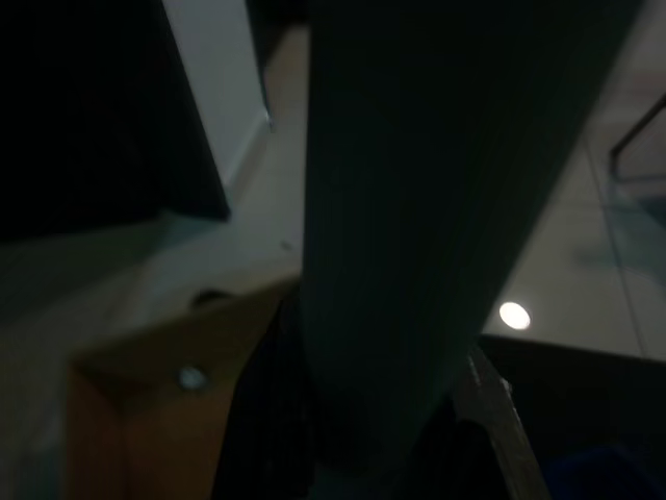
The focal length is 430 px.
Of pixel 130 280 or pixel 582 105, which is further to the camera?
pixel 130 280

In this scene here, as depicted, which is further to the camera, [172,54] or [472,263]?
[172,54]

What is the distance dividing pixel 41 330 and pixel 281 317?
38.55 inches

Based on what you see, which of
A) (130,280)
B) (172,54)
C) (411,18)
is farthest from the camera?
(130,280)

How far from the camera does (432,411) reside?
2.71 inches

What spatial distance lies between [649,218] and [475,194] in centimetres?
120.0

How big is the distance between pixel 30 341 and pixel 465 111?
102.6 centimetres

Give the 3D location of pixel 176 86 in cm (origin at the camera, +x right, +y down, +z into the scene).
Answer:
(-28.4, -29.7, 76.6)

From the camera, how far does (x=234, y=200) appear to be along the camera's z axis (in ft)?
3.40

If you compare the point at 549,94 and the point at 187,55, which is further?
the point at 187,55

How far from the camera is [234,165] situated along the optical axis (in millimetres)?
1014

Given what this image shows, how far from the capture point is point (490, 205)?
48mm

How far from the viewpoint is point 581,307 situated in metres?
0.85

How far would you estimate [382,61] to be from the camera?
4.3 centimetres

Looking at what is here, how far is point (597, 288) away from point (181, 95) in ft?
3.01

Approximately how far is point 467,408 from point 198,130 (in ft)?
2.81

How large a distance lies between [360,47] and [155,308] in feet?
2.99

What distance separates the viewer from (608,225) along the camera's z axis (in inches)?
38.77

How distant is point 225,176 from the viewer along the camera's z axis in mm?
968

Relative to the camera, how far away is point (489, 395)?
71 millimetres

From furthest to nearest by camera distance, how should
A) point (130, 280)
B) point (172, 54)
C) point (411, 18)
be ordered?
point (130, 280), point (172, 54), point (411, 18)

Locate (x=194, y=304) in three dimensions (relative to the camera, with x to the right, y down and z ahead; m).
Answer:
(-0.285, 0.111, 0.869)

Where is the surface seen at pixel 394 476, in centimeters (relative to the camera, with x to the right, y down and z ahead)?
(1.1, 4.1, 7.7)
